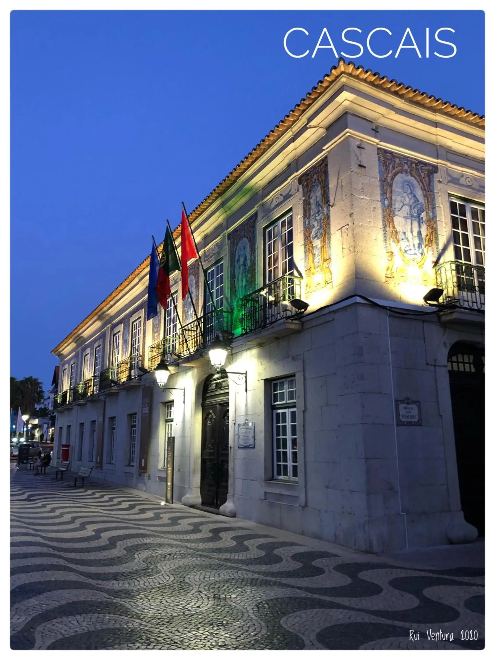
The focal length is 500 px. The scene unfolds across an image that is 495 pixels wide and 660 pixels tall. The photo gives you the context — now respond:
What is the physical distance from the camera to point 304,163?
8.69 meters

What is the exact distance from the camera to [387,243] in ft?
24.5

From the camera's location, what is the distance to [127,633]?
3.57 metres

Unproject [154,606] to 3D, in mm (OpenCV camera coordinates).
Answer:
(-776, 2314, 4219)

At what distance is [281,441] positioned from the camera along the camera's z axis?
8602mm

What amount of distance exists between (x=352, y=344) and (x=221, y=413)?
4.56 metres

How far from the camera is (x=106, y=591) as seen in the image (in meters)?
4.65

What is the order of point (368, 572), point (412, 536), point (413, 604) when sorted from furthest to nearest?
point (412, 536)
point (368, 572)
point (413, 604)

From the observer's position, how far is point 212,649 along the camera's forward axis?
328cm

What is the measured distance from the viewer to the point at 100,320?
2184cm

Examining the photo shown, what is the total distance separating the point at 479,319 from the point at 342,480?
10.3 feet

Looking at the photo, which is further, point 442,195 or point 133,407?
point 133,407

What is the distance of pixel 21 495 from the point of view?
1250 cm

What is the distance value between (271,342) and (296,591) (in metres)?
4.72

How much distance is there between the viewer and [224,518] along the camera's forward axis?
9.31 meters

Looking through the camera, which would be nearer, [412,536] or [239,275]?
[412,536]

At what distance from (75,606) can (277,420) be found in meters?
5.04

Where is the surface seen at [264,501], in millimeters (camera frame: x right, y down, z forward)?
(291, 2895, 8492)

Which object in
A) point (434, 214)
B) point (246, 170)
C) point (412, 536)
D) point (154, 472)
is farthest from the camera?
point (154, 472)

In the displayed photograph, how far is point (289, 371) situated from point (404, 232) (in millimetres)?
2813

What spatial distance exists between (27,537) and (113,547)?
1.43 m

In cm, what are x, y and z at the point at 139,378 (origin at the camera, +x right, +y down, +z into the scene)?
(-336, 152, 1570)

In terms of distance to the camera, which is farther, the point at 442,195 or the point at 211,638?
the point at 442,195
